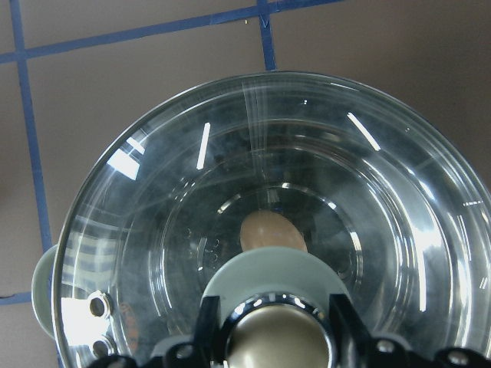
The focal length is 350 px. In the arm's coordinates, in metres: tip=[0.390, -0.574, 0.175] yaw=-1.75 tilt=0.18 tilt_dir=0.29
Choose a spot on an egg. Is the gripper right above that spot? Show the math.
Egg: pixel (265, 228)
Spot straight below the gripper: (274, 314)
Error right in the picture ≈ -0.007 m
Error up in the picture ≈ 0.032 m
Picture right, in the arm's axes = (cos(yaw), sin(yaw)) = (cos(-1.75), sin(-1.75)) = (-0.178, -0.984)
Picture up, in the arm's axes = (-sin(yaw), cos(yaw)) = (0.984, -0.178)
Move = error right × picture right + error up × picture up = -0.007 × (-0.178, -0.984) + 0.032 × (0.984, -0.178) = (0.033, 0.001) m
New position = tip + move = (0.390, -0.574) + (0.033, 0.001) = (0.423, -0.573) m
Length of the move = √(0.033² + 0.001²) = 0.033 m
Lined up (within 0.02 m)? 0.033 ≥ 0.02, so no
